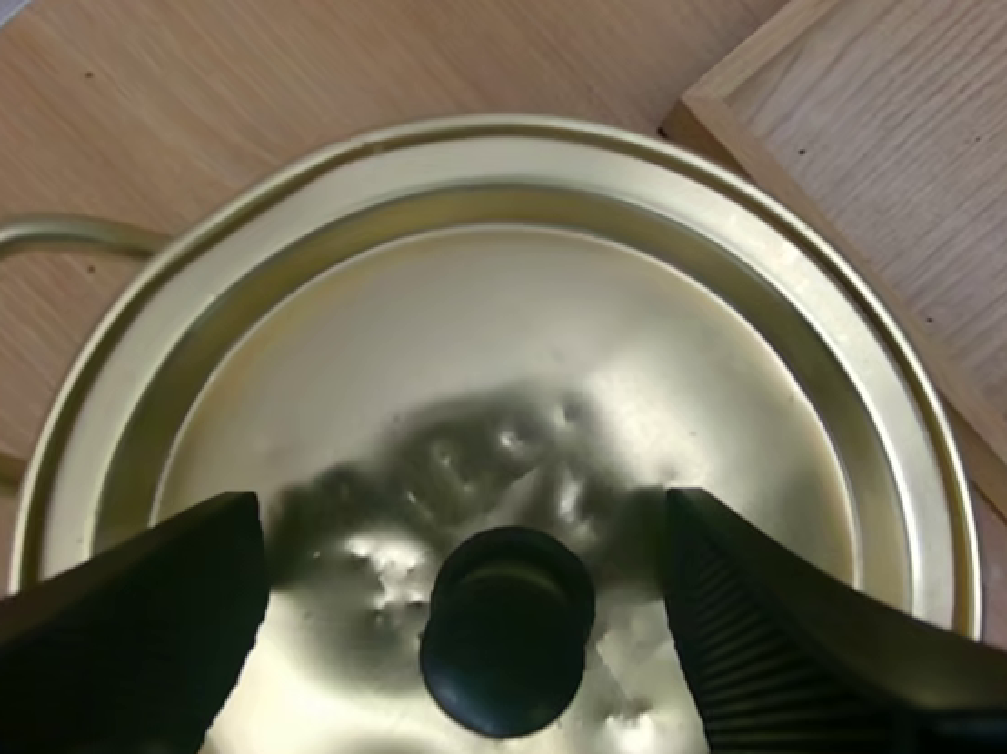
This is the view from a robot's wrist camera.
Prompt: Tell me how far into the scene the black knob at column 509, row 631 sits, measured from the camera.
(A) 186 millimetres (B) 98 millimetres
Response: B

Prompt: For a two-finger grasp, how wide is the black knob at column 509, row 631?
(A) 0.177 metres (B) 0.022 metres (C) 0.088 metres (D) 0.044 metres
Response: B

